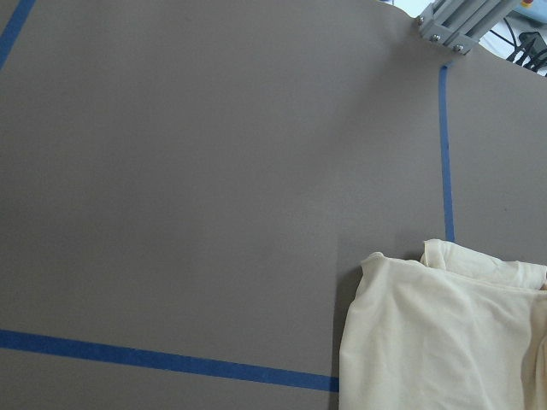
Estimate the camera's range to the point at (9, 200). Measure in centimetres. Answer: It's 25.7 centimetres away.
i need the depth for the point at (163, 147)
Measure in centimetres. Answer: About 30.6 centimetres from the camera.
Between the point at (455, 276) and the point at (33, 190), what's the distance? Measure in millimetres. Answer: Around 341 millimetres.
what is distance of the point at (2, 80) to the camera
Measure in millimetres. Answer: Around 282 millimetres.
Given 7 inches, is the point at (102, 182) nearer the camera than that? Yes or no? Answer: no
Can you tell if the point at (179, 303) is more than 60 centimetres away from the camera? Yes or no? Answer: no
